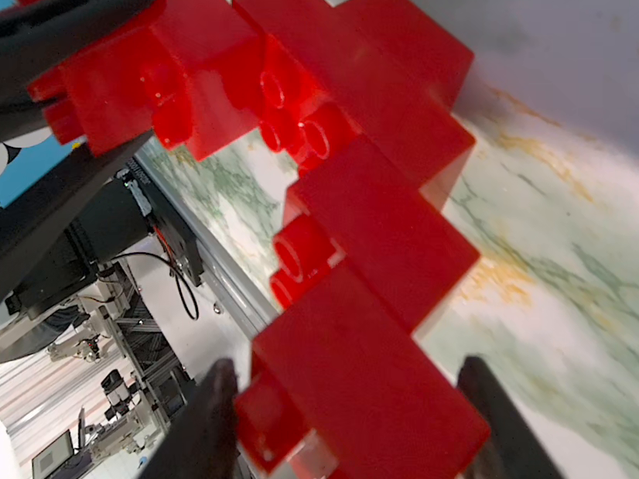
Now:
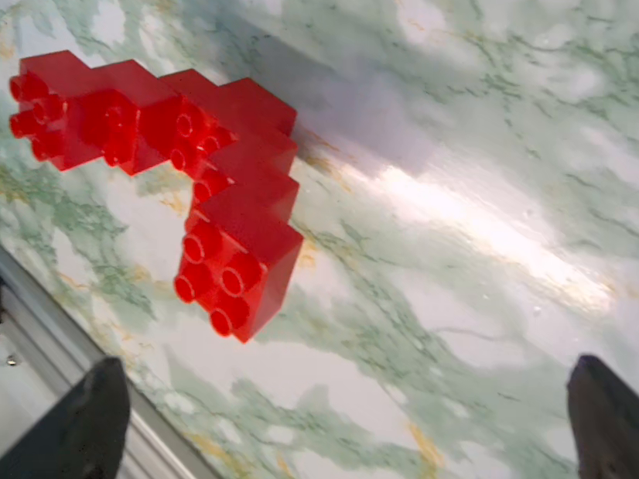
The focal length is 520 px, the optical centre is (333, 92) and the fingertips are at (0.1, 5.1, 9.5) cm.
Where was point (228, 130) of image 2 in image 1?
[342, 111]
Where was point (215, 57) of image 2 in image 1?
out of view
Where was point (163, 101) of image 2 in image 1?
[239, 47]
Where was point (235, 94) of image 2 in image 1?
[360, 25]
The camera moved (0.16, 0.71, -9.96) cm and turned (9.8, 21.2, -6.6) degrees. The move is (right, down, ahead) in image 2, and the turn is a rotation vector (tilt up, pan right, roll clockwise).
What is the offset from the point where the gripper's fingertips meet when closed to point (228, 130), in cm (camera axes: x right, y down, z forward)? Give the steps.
Match in image 1: (342, 111)
Lens distortion: small
With the camera's turn undone = (342, 111) rotated by (-9.8, -21.2, 6.6) degrees = (131, 196)
Shift in x = 131 - 228 = -97 px
Pixels from centre = 131 - 333 = -202 px
Depth = (focal length · move right - pixels from centre · move ahead) / shift = (520 · 0.16 - (-202) · (-9.96)) / (-97) = (83.2 - 2011.92) / (-97) = -1928.72 / (-97) = 19.9 cm
Right of the camera = (x - centre x) · depth / focal length = (228 - 333) · 19.9 / 520 = -4.0 cm
Down from the camera = (y - centre y) · depth / focal length = (130 - 92) · 19.9 / 520 = 1.5 cm
From the fingertips = (right, down, depth) - fingertips = (-4.0, 1.5, 19.9) - (0.1, 5.1, 9.5) = (-4.1, -3.6, 10.4) cm
Is that point where the fingertips would close? no
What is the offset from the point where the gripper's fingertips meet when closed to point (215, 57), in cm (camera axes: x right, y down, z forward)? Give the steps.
Match in image 1: out of view, so can't triangulate
Depth by eye ≈ 24.6 cm
Right of the camera = (x - centre x) · depth / focal length = (215 - 333) · 24.6 / 520 = -5.6 cm
Down from the camera = (y - centre y) · depth / focal length = (57 - 92) · 24.6 / 520 = -1.7 cm
From the fingertips = (right, down, depth) - fingertips = (-5.6, -1.7, 24.6) - (0.1, 5.1, 9.5) = (-5.7, -6.8, 15.1) cm
Is that point where the fingertips would close? no
